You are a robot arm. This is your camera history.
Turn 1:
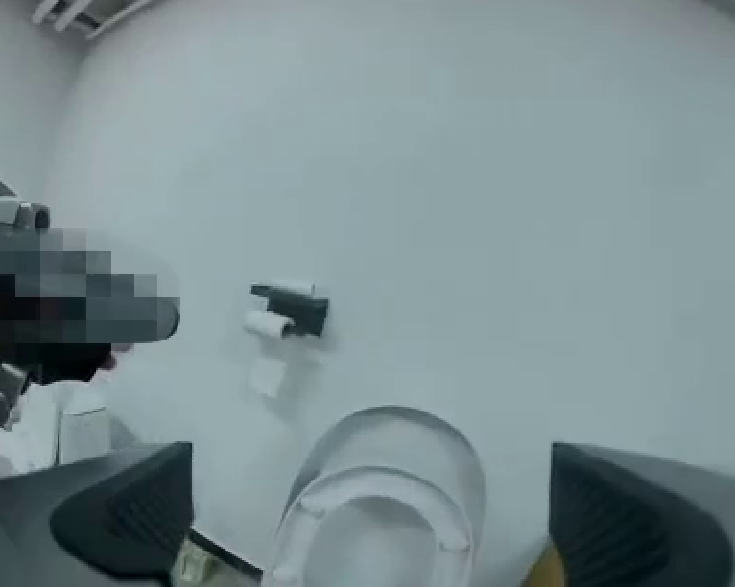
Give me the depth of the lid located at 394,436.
47.7 cm
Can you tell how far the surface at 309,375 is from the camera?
70.0 cm
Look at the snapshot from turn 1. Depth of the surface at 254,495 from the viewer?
74.4 cm
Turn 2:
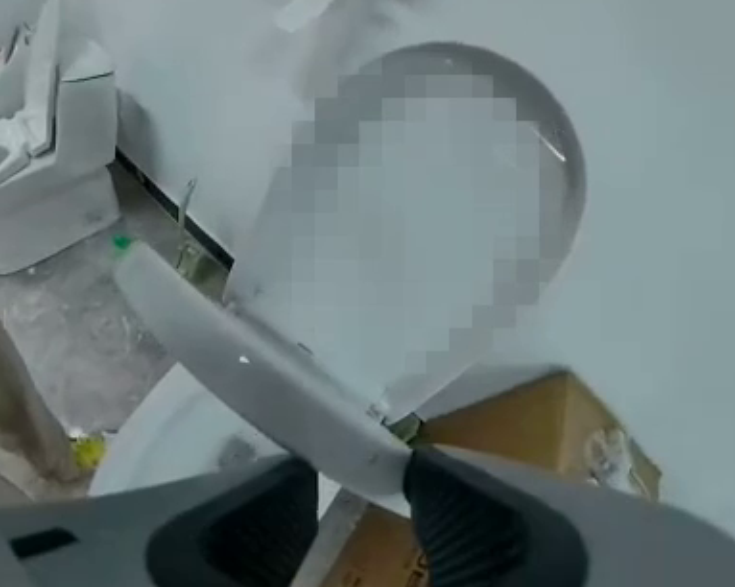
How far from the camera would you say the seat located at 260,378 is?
8.8 cm
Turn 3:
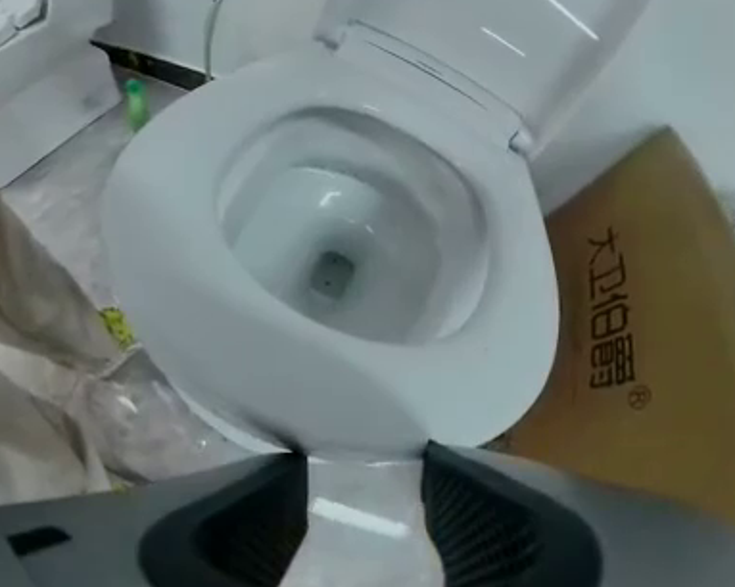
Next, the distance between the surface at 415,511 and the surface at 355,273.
54.9 cm
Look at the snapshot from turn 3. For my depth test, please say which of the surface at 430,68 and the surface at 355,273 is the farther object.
The surface at 355,273
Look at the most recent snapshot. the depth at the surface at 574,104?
32.6 cm
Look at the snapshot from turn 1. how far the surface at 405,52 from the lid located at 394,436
91.9 cm
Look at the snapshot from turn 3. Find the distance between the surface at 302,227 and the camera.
48.8 cm
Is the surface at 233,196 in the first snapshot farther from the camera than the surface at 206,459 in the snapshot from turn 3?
Yes
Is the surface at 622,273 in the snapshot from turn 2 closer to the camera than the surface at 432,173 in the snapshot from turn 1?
Yes
